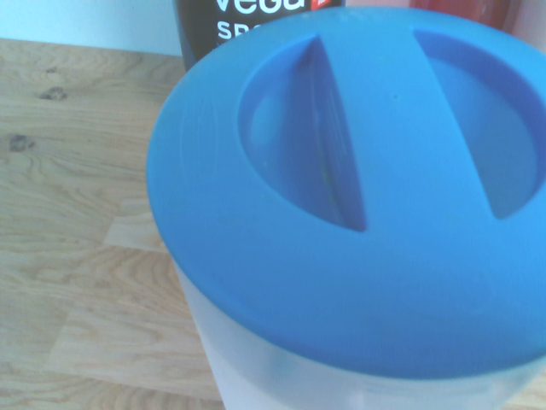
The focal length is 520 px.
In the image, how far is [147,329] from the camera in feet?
1.172

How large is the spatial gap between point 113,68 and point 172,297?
10.66 inches

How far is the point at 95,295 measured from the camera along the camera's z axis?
0.373 m

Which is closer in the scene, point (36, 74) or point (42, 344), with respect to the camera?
point (42, 344)

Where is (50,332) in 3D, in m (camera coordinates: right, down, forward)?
(-0.152, 0.090, 0.356)

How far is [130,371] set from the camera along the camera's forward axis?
0.340 metres

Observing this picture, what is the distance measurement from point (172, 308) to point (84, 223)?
0.108m

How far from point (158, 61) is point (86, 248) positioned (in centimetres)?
22.8

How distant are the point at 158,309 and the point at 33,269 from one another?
10.2 centimetres

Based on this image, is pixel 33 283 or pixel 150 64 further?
pixel 150 64

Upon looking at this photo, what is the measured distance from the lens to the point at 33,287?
37.7 centimetres

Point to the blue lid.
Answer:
[384,291]

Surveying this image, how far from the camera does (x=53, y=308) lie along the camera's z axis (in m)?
0.367

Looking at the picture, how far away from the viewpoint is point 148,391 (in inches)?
13.05

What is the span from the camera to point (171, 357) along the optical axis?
0.345 meters

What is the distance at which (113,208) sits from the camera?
16.54 inches

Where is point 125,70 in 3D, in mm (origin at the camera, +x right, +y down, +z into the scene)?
(-150, -131, 526)
